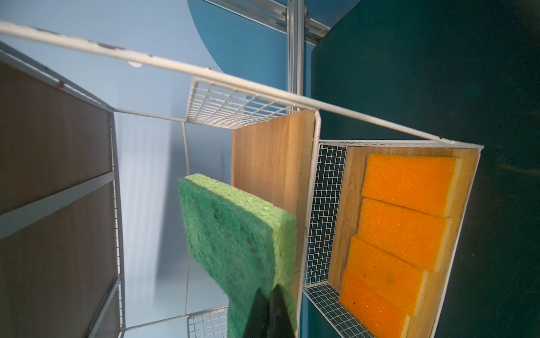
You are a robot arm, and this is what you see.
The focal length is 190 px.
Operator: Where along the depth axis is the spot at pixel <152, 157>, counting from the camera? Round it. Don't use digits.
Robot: Thirteen inches
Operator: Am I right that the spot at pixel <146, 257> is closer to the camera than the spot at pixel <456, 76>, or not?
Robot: No
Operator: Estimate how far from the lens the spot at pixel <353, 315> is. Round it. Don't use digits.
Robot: Fourteen inches
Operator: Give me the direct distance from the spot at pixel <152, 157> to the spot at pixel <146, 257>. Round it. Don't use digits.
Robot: Seven inches
